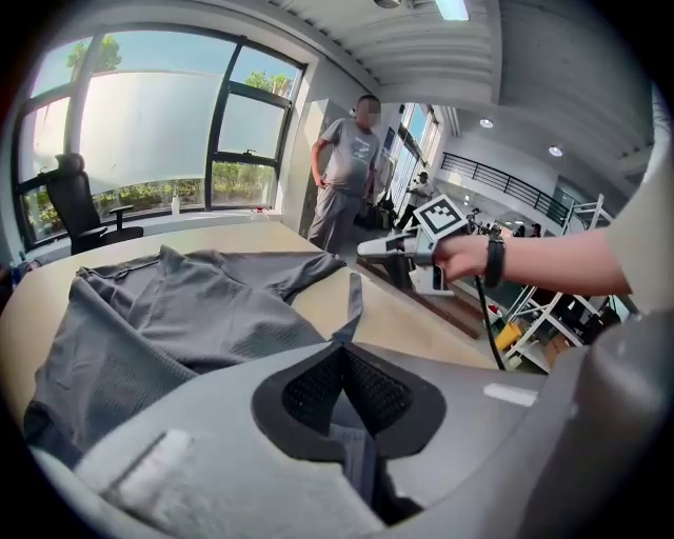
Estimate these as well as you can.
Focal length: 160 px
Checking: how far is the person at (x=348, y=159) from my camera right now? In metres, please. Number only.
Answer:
1.10
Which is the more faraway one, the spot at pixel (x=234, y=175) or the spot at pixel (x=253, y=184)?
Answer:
spot at pixel (x=253, y=184)
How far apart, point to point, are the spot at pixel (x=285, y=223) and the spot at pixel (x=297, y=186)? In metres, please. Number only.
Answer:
0.52
